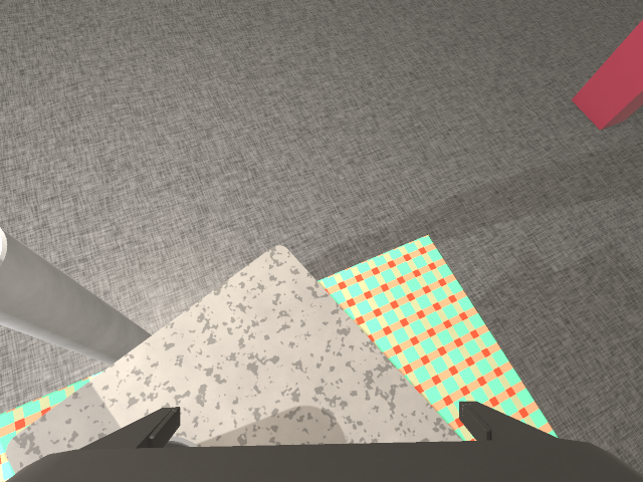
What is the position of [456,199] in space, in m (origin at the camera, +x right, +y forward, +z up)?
(0.517, 1.467, 0.159)

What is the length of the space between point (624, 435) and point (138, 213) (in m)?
1.686

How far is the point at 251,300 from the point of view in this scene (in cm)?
41.5

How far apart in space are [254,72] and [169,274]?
0.959 metres

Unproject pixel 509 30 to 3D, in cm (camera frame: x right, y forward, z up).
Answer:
(96.2, 195.8, 107.5)

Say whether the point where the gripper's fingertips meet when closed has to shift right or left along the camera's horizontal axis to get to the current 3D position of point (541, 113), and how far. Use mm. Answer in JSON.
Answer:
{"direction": "right", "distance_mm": 981}

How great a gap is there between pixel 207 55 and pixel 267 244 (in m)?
0.954

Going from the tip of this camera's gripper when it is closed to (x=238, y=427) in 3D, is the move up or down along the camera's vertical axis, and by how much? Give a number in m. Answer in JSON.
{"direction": "down", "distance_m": 0.119}

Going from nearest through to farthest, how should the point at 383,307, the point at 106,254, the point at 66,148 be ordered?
the point at 383,307 → the point at 106,254 → the point at 66,148

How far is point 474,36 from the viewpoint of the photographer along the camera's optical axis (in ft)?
6.266

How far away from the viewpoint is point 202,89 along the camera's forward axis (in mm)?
1587

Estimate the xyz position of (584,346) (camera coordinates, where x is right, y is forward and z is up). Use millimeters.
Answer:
(861, 1257, -347)

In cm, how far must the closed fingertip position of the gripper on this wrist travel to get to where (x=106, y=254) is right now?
131.2

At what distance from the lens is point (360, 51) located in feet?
5.844

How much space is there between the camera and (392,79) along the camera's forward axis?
172.0 centimetres

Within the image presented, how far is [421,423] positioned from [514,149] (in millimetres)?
1529

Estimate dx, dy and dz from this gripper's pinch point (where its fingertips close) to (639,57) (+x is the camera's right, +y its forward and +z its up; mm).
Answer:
(1219, 1344, 760)

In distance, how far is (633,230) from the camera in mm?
1481

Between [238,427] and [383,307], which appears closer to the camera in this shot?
[238,427]

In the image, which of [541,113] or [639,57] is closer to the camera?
[639,57]

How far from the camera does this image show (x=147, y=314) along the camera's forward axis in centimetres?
117.0

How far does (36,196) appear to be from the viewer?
1307 mm

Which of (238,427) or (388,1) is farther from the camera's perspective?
(388,1)

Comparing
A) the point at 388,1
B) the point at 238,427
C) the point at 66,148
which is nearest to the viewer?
the point at 238,427

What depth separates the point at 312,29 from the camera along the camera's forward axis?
181.8 cm

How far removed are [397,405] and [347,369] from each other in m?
0.060

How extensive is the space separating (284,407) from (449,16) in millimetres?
2173
